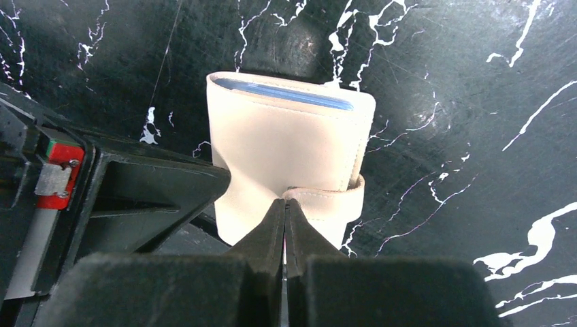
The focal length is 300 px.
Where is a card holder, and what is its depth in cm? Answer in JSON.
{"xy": [289, 141], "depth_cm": 14.1}
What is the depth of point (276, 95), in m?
0.14
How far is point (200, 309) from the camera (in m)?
0.03
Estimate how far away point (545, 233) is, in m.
0.15
